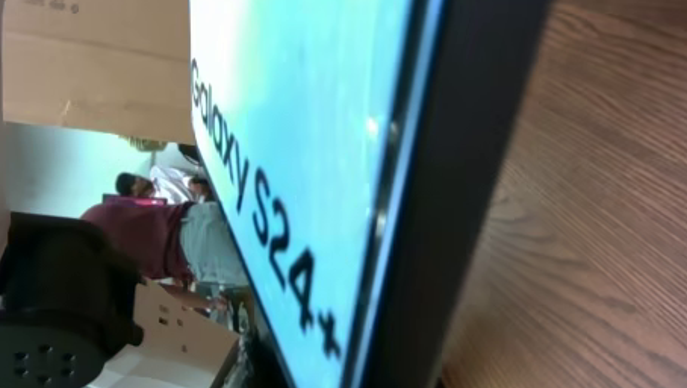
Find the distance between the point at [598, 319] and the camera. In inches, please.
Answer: 14.3
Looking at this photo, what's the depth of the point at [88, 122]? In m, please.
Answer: 0.805
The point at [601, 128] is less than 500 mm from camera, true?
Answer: yes
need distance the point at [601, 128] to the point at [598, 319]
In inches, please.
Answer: 5.4
